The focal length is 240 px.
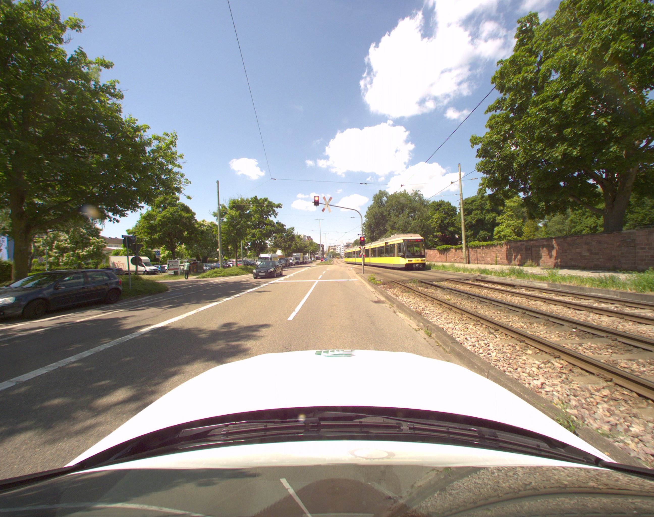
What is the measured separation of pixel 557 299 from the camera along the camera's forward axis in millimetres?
6937

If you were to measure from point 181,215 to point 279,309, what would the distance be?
26.4m

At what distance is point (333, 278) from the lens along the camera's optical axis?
17.6 m

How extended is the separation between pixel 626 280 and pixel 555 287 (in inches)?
86.0

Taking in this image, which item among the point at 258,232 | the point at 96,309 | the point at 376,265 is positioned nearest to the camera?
the point at 96,309

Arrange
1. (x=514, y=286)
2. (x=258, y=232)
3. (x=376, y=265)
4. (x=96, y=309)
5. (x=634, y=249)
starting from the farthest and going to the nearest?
1. (x=258, y=232)
2. (x=376, y=265)
3. (x=634, y=249)
4. (x=514, y=286)
5. (x=96, y=309)

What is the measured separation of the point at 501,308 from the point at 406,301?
102 inches

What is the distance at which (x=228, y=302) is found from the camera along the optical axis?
28.6ft

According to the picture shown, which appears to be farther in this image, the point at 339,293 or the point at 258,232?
the point at 258,232

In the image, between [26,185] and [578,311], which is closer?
[578,311]

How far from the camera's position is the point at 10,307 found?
7.38 m

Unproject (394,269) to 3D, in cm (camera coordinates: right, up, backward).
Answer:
(624, -125, -2417)

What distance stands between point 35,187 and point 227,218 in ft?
64.5

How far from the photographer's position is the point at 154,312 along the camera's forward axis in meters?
7.46

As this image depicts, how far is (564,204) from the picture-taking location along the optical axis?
16.0 meters

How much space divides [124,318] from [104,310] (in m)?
2.92

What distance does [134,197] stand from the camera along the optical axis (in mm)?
11521

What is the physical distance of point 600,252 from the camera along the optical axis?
1334 centimetres

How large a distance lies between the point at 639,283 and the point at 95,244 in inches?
1952

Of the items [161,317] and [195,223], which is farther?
[195,223]

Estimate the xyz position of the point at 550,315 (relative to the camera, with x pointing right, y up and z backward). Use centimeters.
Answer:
(485, -128, -541)

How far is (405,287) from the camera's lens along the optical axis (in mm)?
11433

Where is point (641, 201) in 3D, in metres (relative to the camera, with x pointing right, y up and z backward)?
(18.54, 3.28, -14.65)
